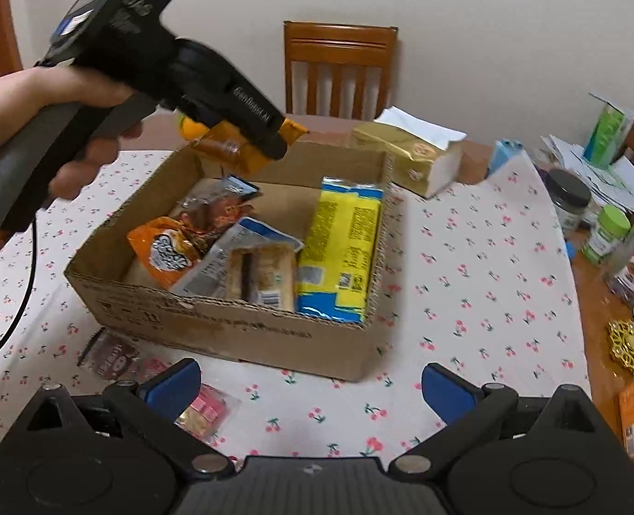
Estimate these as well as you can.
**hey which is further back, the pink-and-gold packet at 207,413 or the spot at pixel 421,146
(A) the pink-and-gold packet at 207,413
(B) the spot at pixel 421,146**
(B)

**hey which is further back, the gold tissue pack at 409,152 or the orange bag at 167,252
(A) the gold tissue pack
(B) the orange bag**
(A)

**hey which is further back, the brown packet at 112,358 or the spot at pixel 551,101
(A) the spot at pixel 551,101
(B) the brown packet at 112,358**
(A)

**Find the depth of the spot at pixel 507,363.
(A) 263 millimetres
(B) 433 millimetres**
(A)

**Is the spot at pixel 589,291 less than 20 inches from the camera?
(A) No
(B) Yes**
(B)

